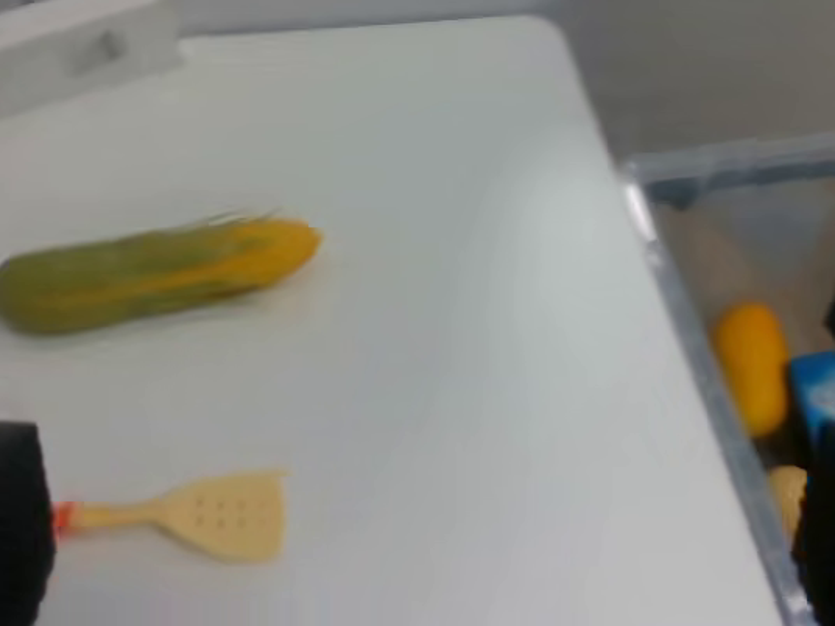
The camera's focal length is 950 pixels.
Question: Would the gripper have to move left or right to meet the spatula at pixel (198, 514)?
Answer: Left, no doubt.

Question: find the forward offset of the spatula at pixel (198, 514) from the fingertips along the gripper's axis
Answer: 31.3cm from the fingertips.

